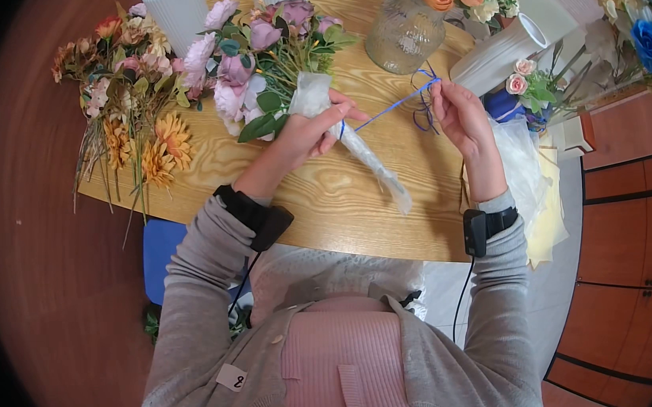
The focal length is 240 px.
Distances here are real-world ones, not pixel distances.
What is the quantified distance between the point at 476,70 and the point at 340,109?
313mm

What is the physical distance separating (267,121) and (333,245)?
21.2cm

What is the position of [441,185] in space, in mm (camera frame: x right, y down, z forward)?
(212, -31, 410)

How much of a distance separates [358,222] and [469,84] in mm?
365

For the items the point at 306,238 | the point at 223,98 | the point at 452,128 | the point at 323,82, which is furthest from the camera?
the point at 306,238

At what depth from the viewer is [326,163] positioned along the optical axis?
389 millimetres

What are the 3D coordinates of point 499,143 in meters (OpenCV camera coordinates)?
(0.369, -0.126, 0.412)

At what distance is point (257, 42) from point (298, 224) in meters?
0.265

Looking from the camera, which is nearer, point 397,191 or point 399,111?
point 397,191

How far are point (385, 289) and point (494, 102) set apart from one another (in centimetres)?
48.7

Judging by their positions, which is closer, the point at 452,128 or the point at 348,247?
the point at 452,128

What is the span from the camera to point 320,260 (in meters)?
0.534

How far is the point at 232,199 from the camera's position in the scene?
305 millimetres

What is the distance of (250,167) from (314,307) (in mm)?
230

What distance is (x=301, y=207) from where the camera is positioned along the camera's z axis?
0.379m

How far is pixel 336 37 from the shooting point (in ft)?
0.868

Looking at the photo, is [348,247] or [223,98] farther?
[348,247]

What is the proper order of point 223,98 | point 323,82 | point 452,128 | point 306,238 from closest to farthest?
point 223,98
point 323,82
point 452,128
point 306,238

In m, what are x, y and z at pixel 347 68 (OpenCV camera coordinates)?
(0.038, -0.253, 0.405)

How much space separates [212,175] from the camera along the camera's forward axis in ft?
1.190

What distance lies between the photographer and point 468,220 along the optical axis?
28.6cm

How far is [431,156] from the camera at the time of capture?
412 mm

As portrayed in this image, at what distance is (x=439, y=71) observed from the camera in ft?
1.399
